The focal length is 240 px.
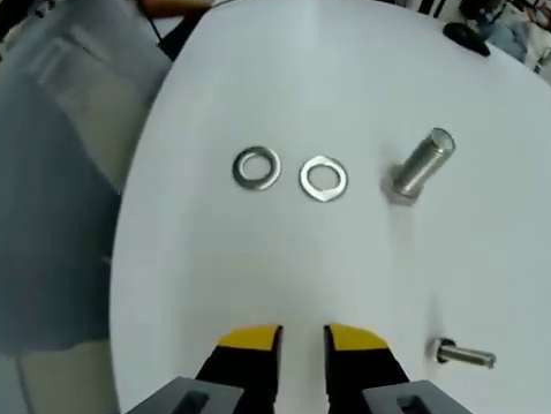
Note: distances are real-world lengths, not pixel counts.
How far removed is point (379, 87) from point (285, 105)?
0.332 feet

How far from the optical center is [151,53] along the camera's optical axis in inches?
8.61

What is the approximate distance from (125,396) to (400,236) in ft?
0.794

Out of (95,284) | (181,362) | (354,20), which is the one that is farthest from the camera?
(354,20)

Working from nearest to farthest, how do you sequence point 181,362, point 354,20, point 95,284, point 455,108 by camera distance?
1. point 181,362
2. point 95,284
3. point 455,108
4. point 354,20

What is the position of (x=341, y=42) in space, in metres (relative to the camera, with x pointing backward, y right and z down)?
(-0.241, 0.076, -0.202)

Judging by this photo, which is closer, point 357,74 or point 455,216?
point 455,216

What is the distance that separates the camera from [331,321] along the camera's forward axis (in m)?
0.137

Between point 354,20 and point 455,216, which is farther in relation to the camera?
point 354,20

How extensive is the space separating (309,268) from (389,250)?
0.056 meters

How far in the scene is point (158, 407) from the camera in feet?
0.146

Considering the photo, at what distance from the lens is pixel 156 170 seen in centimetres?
18.2

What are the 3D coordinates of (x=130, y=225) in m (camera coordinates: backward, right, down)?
(-0.165, -0.112, 0.013)

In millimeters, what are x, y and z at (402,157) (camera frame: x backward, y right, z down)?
(-178, 103, -42)

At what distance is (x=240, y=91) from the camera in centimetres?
20.9

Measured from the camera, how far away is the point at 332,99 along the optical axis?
20.2 cm

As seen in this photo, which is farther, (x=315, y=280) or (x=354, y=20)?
(x=354, y=20)

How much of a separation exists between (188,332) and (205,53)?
0.920 feet

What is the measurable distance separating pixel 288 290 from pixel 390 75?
238 mm

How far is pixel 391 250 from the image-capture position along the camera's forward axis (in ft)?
0.498

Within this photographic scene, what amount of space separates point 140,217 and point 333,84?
205mm

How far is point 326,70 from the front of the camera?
218 millimetres

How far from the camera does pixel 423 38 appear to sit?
26.1 cm
